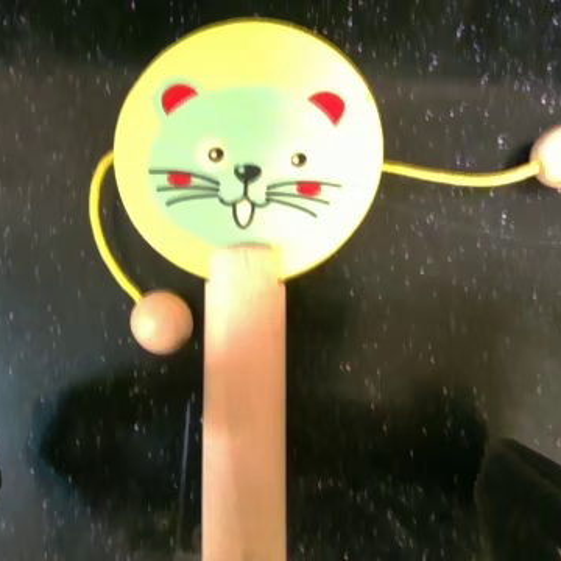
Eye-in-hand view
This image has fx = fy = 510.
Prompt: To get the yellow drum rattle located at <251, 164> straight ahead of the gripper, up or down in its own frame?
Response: Go up.

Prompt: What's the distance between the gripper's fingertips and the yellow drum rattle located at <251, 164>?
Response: That's about 5.3 cm.

